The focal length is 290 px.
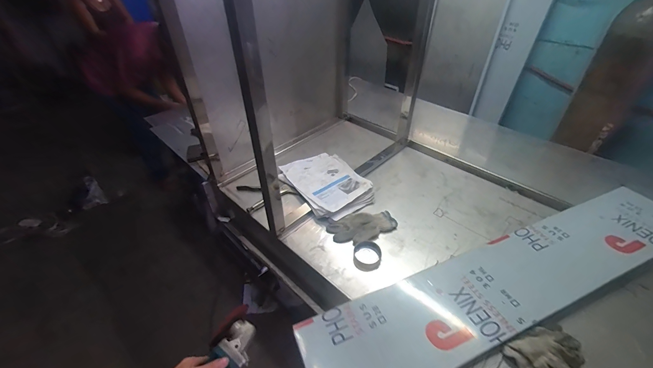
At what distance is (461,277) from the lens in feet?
2.492

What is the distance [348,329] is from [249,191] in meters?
0.609

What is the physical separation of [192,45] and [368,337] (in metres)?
0.939

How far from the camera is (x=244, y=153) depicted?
1134 millimetres

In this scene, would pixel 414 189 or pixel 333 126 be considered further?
pixel 333 126

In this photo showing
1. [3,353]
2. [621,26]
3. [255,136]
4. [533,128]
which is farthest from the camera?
[533,128]

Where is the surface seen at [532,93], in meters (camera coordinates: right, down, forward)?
(1.232, -0.540, 1.749)

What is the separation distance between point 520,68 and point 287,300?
5.960 feet

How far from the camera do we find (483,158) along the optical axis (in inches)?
64.23

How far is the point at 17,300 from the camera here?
1.521 m

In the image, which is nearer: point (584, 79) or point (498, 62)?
point (584, 79)

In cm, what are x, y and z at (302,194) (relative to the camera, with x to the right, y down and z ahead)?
(-8.2, 3.8, 101.4)

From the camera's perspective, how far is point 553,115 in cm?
174.2

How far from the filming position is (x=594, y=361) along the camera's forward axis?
62.1 centimetres

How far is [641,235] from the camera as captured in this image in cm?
84.2

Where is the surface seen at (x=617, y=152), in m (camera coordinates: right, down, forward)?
(1.419, -0.152, 1.425)

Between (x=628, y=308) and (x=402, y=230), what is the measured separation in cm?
56.2

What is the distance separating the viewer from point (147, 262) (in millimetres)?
1618

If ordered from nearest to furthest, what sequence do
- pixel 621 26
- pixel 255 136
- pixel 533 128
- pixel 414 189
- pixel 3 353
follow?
pixel 255 136 < pixel 414 189 < pixel 621 26 < pixel 3 353 < pixel 533 128

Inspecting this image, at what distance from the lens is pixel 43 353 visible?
142.2cm

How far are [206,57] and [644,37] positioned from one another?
166.0 cm

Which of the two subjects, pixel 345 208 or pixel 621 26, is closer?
pixel 345 208

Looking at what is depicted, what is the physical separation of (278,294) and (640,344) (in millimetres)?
1422
